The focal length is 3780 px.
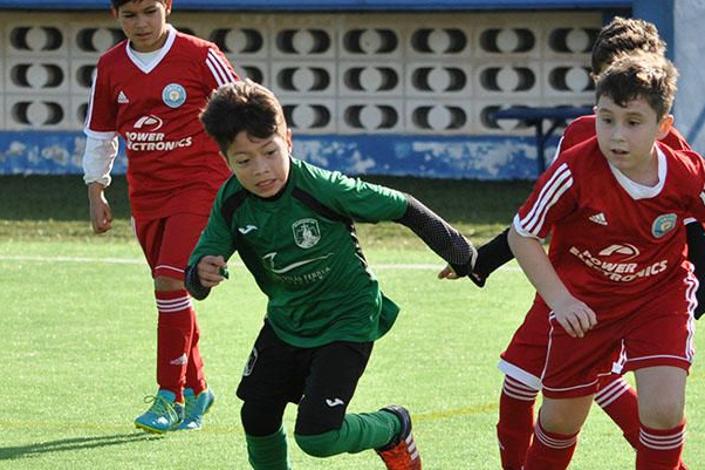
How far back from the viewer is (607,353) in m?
10.8

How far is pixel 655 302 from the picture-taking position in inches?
424

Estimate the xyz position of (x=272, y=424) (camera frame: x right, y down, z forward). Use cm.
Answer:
(-25, 59, 1171)

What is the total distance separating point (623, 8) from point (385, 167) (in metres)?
3.27

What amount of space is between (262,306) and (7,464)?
913cm

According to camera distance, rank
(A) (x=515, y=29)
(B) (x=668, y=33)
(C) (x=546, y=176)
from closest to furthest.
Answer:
(C) (x=546, y=176), (B) (x=668, y=33), (A) (x=515, y=29)

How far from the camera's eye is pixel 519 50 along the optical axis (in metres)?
37.4

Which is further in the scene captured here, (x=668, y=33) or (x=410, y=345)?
(x=668, y=33)

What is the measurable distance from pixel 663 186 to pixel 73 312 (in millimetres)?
11789

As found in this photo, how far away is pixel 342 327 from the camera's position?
11.7 metres

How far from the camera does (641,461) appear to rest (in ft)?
34.8

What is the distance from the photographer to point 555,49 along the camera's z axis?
122ft

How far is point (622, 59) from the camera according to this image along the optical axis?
36.0 feet

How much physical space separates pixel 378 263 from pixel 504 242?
15.5 meters

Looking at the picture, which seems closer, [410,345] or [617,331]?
[617,331]

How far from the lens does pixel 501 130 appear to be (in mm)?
37456

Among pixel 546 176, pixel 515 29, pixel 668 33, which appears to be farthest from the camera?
pixel 515 29

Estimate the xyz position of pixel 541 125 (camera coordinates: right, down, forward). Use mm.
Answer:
(1781, -1026, 35573)

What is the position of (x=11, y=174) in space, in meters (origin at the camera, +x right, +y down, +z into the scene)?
(-3.52, -0.63, 39.03)

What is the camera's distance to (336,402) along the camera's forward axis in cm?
1152

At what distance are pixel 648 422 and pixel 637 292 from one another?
1.43 ft

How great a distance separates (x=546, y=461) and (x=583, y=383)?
0.36 metres

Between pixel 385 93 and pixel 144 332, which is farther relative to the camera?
pixel 385 93
